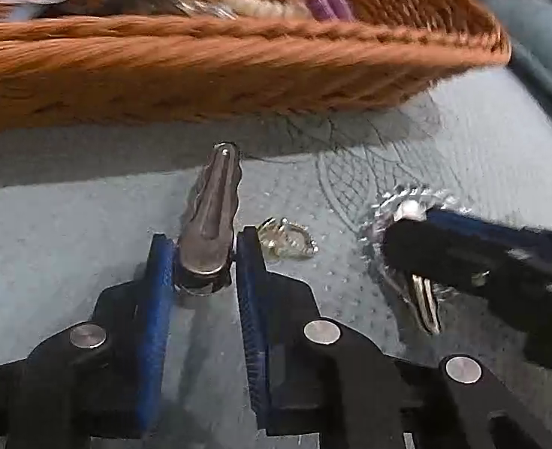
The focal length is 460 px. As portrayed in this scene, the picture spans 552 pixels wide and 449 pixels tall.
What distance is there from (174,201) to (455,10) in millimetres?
177

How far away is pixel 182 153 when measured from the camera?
168 mm

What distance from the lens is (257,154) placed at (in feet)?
0.60

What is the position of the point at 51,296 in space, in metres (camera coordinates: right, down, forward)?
(-0.063, 0.023, 0.121)

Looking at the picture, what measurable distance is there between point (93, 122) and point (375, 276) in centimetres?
11.8

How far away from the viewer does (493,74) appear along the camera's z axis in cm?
35.2

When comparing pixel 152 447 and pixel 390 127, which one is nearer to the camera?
pixel 152 447

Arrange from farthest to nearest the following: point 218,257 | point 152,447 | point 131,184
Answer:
point 131,184 → point 218,257 → point 152,447

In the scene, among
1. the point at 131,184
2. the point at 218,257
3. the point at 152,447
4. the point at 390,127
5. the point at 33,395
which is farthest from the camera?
the point at 390,127

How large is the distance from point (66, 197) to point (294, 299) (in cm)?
8.7

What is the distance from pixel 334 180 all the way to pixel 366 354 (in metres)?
0.12

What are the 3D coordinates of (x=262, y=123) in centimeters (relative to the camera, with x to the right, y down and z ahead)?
(-0.5, -4.3, 19.3)

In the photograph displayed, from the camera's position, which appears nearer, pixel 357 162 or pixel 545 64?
pixel 357 162

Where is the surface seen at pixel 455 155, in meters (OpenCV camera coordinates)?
(0.097, -0.033, 0.234)

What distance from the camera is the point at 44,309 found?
0.12m

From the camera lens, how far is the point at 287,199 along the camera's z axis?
17.3 centimetres

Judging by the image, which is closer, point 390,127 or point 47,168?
point 47,168

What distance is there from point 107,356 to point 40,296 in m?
0.06

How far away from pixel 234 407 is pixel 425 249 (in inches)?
3.06

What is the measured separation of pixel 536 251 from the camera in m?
0.15

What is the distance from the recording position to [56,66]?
9.6 centimetres

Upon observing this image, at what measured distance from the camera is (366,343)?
0.275 ft

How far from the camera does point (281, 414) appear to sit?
0.07m
